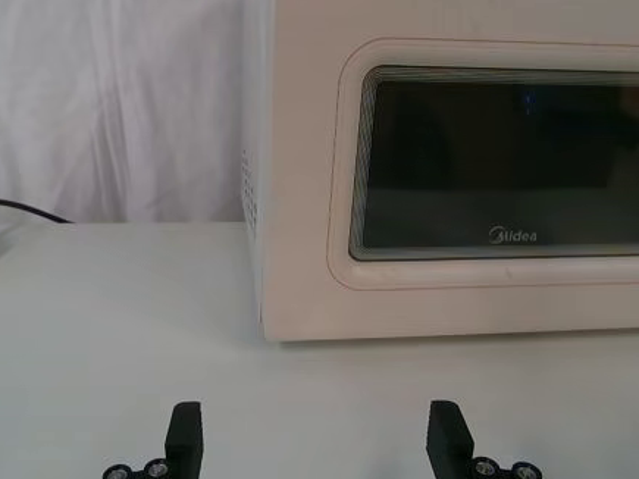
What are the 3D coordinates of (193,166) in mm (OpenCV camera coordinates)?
(-149, -86, 676)

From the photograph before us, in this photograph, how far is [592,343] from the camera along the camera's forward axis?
0.437 metres

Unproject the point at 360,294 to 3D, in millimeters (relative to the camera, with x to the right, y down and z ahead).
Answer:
(27, 36, 389)

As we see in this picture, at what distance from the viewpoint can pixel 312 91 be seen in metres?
0.325

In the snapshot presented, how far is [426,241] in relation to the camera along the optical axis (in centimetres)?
38.9

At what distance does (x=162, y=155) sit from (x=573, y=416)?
1.625 feet

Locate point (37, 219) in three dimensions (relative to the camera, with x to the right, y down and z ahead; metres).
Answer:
(-0.323, -0.023, 0.647)

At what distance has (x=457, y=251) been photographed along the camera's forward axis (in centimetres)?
39.7

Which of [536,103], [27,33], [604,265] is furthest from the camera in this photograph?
[27,33]

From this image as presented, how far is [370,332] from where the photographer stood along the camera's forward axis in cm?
40.3

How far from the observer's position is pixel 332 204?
1.177 ft

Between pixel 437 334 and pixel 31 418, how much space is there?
264mm

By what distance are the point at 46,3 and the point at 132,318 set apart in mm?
365

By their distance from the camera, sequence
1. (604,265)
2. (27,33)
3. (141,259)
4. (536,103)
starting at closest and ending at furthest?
(536,103) < (604,265) < (141,259) < (27,33)

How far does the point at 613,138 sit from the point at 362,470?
258 mm

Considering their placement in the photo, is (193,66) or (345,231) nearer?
(345,231)

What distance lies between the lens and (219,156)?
67.6cm

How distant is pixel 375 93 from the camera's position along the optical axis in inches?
13.19

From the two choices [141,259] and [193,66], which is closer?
[141,259]

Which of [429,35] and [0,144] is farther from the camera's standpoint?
[0,144]

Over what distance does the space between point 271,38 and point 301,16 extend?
0.020 m

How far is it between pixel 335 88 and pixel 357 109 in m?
0.018

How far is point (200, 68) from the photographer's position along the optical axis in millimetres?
631
